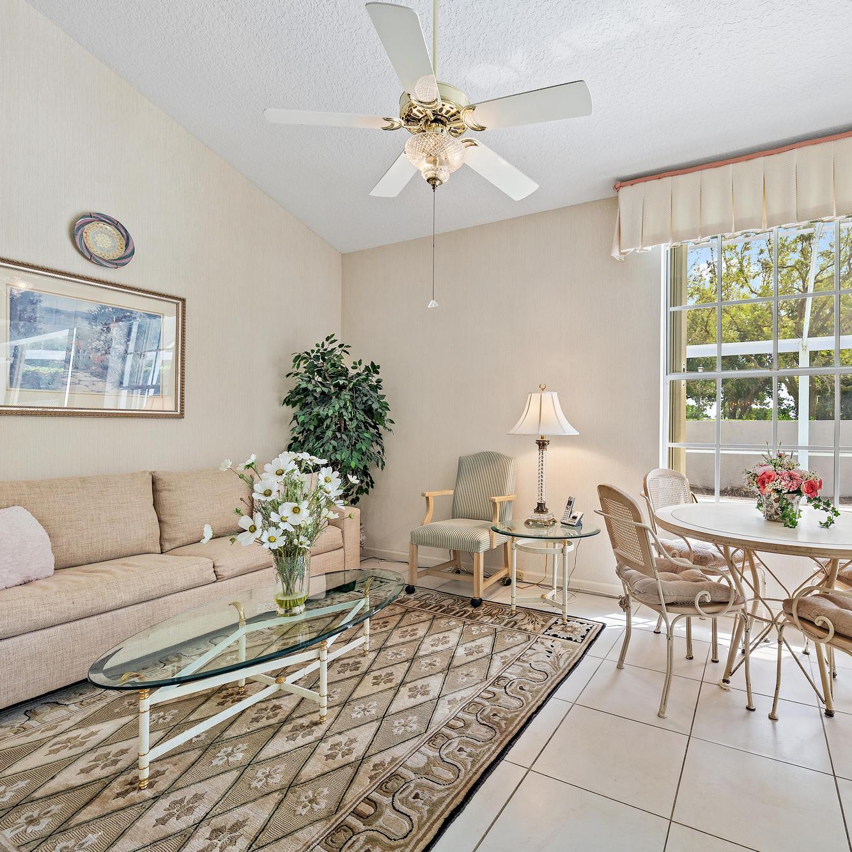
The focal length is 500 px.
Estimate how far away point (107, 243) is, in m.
2.87
